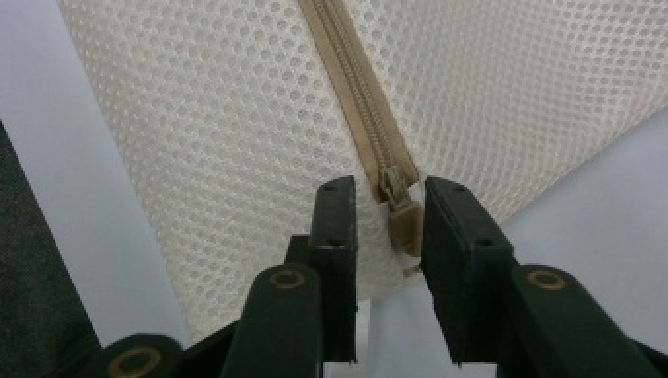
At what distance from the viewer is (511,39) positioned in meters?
0.13

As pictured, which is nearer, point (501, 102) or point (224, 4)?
point (224, 4)

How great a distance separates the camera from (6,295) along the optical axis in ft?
0.66

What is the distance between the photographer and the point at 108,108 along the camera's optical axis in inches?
4.46

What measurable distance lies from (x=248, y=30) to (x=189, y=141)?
0.097 ft

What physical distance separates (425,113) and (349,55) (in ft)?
0.08

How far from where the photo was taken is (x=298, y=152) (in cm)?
10.1

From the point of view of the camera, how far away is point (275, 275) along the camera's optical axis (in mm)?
68

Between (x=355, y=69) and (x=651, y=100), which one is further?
(x=651, y=100)

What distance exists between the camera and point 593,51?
0.14 m

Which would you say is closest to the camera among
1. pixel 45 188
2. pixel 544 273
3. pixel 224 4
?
pixel 544 273

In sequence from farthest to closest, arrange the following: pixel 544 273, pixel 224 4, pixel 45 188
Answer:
pixel 45 188
pixel 224 4
pixel 544 273

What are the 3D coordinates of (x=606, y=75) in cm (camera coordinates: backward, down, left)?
(-13.8, -3.9, -9.3)

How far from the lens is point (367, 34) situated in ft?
0.33

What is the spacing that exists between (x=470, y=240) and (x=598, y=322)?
2.2cm

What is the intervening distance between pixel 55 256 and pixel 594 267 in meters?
0.22

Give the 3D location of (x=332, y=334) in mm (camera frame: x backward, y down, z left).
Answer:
(-74, 25, 0)

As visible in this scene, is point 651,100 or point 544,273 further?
point 651,100

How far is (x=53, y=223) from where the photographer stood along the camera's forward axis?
0.13 metres

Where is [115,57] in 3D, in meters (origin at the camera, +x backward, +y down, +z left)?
(-0.103, -0.032, 0.052)

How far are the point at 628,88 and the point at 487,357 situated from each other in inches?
4.62

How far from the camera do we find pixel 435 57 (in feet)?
0.37

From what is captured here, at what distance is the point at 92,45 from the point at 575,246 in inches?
6.19
